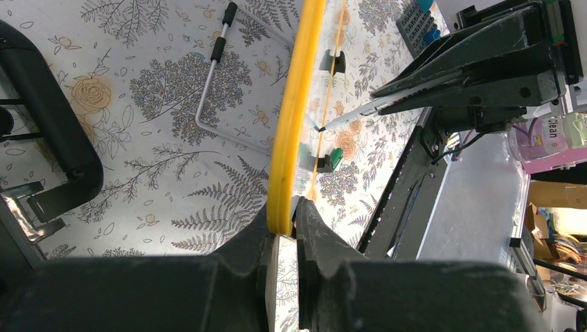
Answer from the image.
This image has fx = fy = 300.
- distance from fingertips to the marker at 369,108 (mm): 145
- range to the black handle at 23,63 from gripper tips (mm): 214
